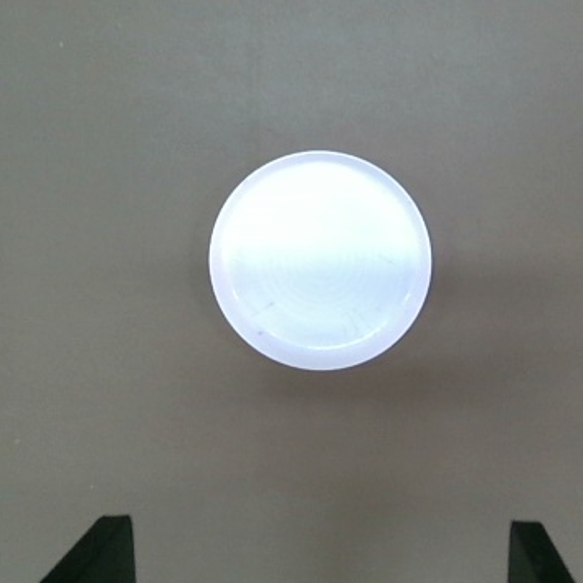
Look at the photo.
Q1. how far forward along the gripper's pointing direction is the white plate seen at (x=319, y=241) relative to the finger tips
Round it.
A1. Roughly 39 cm.

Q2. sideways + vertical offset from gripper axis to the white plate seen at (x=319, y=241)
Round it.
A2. It's 3 cm to the left and 7 cm up in the gripper's frame.

